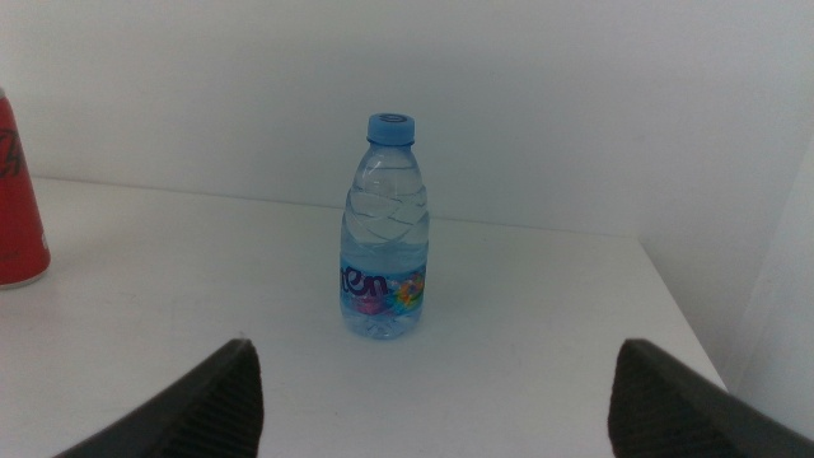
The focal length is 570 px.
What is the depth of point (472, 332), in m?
0.470
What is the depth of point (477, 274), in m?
0.556
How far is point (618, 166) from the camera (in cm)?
62.7
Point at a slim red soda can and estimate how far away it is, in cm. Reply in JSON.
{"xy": [23, 247], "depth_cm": 46.1}
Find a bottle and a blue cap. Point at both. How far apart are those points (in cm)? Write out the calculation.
Bottle: at (386, 218), depth ~ 39.7 cm
Blue cap: at (391, 127), depth ~ 37.9 cm
Gap across the image ~ 5.9 cm
Depth gap = 39.7 - 37.9 = 1.8 cm
Total distance = sqrt(gap across the image**2 + depth gap**2) = sqrt(5.9**2 + 1.8**2) = 6.2 cm
